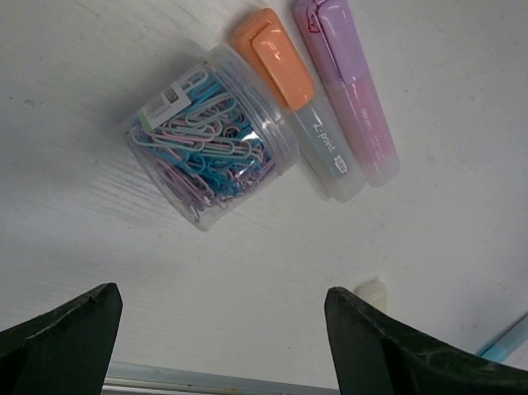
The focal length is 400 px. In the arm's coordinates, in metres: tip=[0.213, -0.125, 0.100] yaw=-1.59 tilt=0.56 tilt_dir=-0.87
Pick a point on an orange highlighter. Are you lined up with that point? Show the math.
Orange highlighter: pixel (259, 40)
Going straight down, the gripper lands at: (161, 208)
Gap right in the image ≈ 0.045 m
Gap up in the image ≈ 0.081 m
Image right, in the arm's axes = (cos(yaw), sin(yaw)) = (cos(-1.59), sin(-1.59)) = (-0.019, -1.000)
Image up, in the arm's axes = (-sin(yaw), cos(yaw)) = (1.000, -0.019)
Move = gap right * image right + gap up * image up = 0.045 * (-0.019, -1.000) + 0.081 * (1.000, -0.019) = (0.080, -0.047) m
Goal = tip + move = (0.213, -0.125) + (0.080, -0.047) = (0.293, -0.172) m
Length of the move = sqrt(0.080^2 + (-0.047)^2) = 0.093 m
Lined up (within 0.02 m)? 0.093 >= 0.02, so no
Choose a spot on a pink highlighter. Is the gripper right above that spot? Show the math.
Pink highlighter: pixel (326, 22)
Going straight down, the gripper lands at: (161, 208)
Gap right in the image ≈ 0.078 m
Gap up in the image ≈ 0.087 m
Image right, in the arm's axes = (cos(yaw), sin(yaw)) = (cos(-1.59), sin(-1.59)) = (-0.019, -1.000)
Image up, in the arm's axes = (-sin(yaw), cos(yaw)) = (1.000, -0.019)
Move = gap right * image right + gap up * image up = 0.078 * (-0.019, -1.000) + 0.087 * (1.000, -0.019) = (0.086, -0.080) m
Goal = tip + move = (0.213, -0.125) + (0.086, -0.080) = (0.299, -0.205) m
Length of the move = sqrt(0.086^2 + (-0.080)^2) = 0.117 m
Lined up (within 0.02 m)? 0.117 >= 0.02, so no
